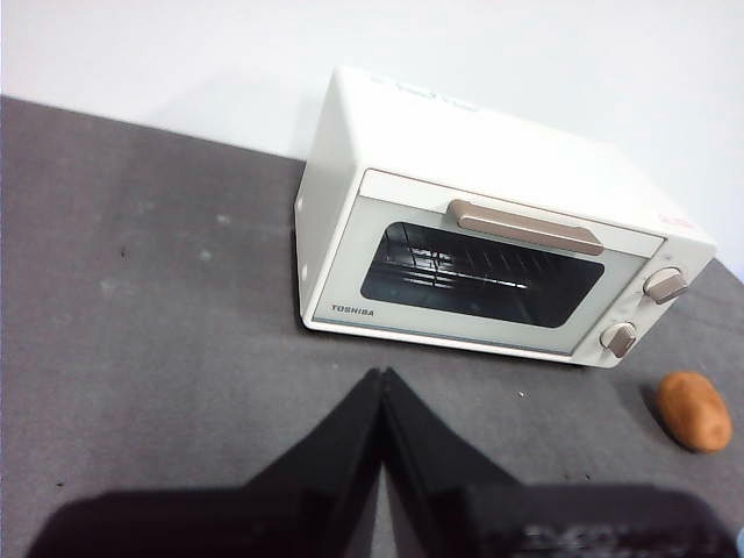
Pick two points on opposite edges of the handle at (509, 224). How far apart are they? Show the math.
True size ≈ 13.2 cm
Opposite edges: (449, 211), (602, 245)
Size in pixels = √((602 - 449)² + (245 - 211)²) = 157 px
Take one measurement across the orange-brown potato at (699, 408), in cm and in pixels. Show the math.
True size ≈ 6.5 cm
Opposite edges: (668, 427), (720, 396)
Size in pixels = √((720 - 668)² + (427 - 396)²) = 61 px
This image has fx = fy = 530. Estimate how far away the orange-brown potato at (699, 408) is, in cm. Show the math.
Distance = focal length · true size / size in pixels = 530 · 6.5 / 61 = 56.5 cm
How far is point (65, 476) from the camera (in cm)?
34.3
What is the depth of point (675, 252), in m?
0.488
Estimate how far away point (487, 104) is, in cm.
77.8
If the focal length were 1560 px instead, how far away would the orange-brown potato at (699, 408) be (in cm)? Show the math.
Distance = focal length · true size / size in pixels = 1560 · 6.5 / 61 = 166.2 cm
